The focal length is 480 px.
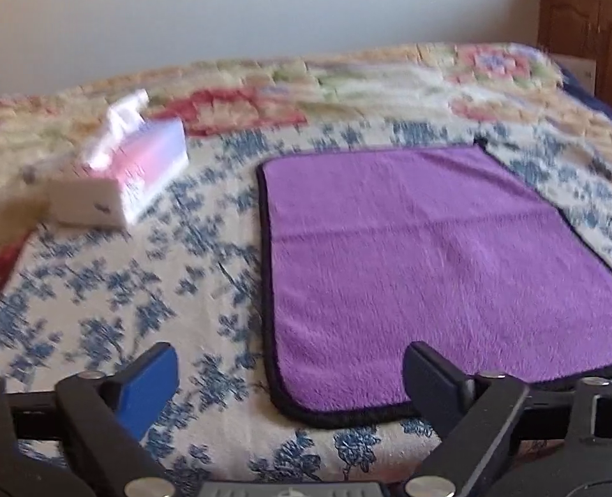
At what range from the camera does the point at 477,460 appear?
0.222ft

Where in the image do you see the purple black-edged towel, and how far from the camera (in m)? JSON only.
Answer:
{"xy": [448, 271], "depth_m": 0.354}

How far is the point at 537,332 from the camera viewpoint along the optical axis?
0.958 feet

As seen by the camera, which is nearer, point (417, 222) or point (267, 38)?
point (417, 222)

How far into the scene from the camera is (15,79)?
155.0 cm

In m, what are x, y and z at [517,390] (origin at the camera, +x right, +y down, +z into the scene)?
(0.046, 0.031, 0.094)

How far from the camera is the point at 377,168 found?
0.515m

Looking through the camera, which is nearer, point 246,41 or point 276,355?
point 276,355

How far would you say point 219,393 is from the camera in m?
0.267

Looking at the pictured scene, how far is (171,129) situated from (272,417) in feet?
1.201

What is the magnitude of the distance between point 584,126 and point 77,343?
81.9cm

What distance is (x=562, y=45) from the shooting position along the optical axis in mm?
1582

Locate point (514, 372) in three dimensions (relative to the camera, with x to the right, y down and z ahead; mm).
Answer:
(127, 76, 264)

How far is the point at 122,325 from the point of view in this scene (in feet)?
1.041

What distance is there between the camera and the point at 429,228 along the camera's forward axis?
0.408 metres

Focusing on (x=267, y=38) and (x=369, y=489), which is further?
(x=267, y=38)

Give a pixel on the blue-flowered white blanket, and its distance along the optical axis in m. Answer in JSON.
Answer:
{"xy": [174, 284], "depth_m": 0.357}

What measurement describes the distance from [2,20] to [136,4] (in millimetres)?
555

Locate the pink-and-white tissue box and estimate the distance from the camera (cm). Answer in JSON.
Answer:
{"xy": [126, 182], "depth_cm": 41.6}

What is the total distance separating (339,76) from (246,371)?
75.8cm
